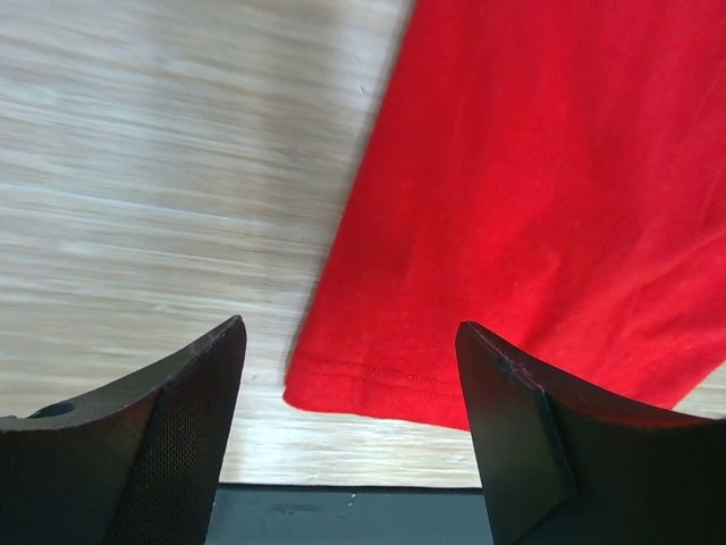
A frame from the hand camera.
The spot at pixel 50,134 and the spot at pixel 86,386: how much farther off is the second one?
about 42 millimeters

Quick one: depth of the spot at pixel 467,118?
about 159 millimeters

Q: distance between the spot at pixel 50,134 and the spot at pixel 248,409?
about 132 millimeters

What's the camera's distance to the spot at pixel 230,520?
about 232 millimeters

How far away does the spot at pixel 665,251 sit from the point where this was shot?
about 195 millimeters

Looking at this photo, is the spot at pixel 248,409 or the spot at pixel 271,116 farther from where the picture was taken?
the spot at pixel 248,409

